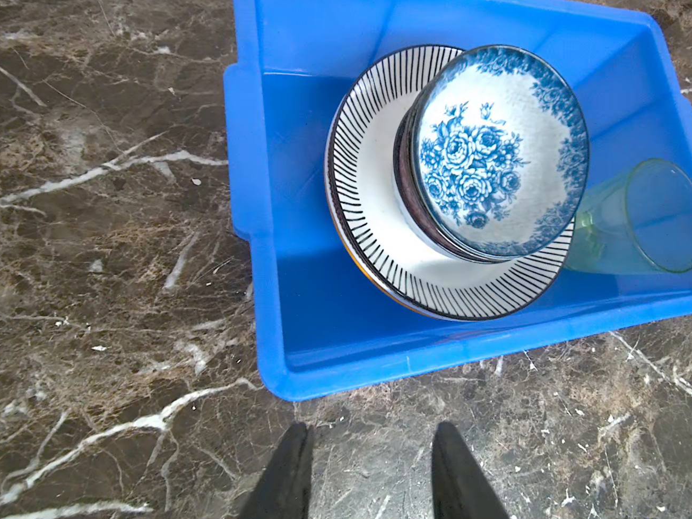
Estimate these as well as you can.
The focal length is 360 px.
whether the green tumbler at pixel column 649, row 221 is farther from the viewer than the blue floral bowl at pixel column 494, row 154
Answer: Yes
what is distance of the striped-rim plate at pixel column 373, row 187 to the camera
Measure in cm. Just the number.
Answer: 26.9
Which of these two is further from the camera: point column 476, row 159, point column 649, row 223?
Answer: point column 649, row 223
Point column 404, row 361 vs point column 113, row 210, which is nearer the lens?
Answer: point column 404, row 361
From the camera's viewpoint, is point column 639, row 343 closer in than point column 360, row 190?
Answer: No
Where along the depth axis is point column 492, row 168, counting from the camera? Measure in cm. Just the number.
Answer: 24.8
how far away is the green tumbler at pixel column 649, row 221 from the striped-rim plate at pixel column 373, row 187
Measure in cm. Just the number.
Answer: 25.5
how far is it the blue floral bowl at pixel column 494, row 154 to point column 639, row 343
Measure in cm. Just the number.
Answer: 26.2
